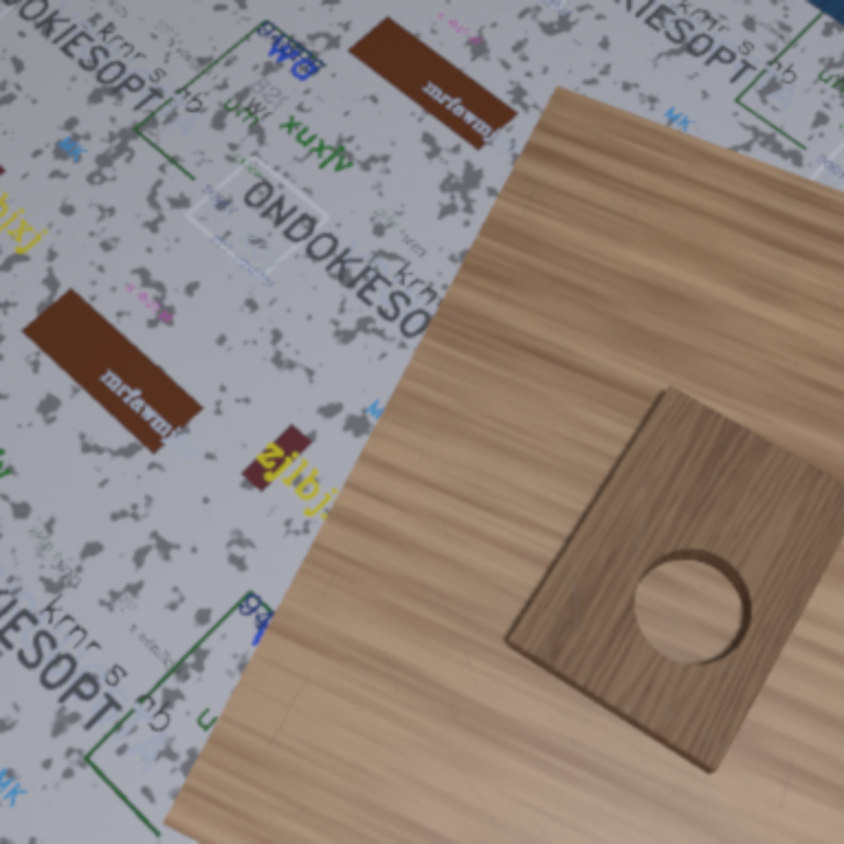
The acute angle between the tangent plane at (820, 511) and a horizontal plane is 0°.
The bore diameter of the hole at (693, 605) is 3.6 cm.
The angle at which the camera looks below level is 68°.
